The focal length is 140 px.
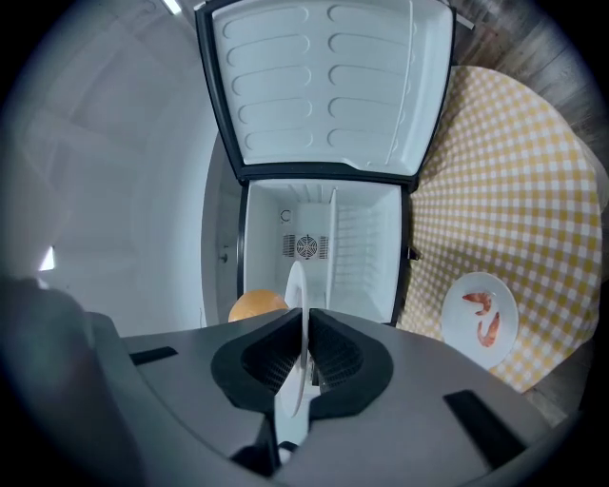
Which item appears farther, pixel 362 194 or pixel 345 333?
pixel 362 194

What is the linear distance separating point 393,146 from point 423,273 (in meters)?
0.307

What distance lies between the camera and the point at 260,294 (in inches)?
4.50

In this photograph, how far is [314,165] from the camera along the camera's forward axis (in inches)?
11.84

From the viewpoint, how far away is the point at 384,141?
0.795ft

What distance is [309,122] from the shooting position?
234 millimetres

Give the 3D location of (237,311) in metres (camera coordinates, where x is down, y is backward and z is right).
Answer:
(0.061, -0.110, -0.060)

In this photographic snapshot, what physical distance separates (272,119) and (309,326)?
13.43 inches

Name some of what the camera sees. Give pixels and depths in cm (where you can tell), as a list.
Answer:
- bun (255,304): 10.8 cm
- plate (297,285)

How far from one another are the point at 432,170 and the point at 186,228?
188.7 cm

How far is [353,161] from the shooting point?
0.870ft

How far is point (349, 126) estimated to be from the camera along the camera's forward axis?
0.766ft

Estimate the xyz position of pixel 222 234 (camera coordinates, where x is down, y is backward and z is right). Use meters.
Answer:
(-0.129, -2.593, -1.673)

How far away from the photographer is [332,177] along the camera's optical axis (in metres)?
0.337

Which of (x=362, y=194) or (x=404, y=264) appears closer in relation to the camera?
(x=404, y=264)

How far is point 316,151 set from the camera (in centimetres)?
28.1

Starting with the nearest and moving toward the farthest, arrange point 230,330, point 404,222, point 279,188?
1. point 230,330
2. point 404,222
3. point 279,188

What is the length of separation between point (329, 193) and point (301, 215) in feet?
0.559
